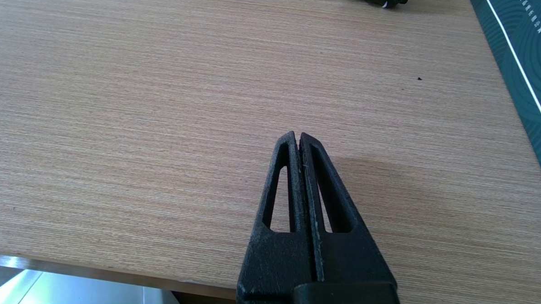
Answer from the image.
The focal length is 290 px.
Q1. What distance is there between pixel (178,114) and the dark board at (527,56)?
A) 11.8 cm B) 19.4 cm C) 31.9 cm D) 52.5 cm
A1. B)

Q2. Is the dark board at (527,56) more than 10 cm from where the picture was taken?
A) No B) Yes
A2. B)

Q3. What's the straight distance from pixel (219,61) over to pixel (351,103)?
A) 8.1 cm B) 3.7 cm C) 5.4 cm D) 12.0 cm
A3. A)

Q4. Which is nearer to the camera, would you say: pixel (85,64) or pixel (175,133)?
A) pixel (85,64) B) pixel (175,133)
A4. B)

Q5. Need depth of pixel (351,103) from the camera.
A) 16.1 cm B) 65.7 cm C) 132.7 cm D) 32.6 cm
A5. A)

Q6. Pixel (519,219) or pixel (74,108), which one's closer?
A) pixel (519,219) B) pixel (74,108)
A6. A)

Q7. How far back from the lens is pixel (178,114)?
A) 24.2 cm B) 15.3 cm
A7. B)

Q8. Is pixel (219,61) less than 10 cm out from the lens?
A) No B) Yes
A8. A)

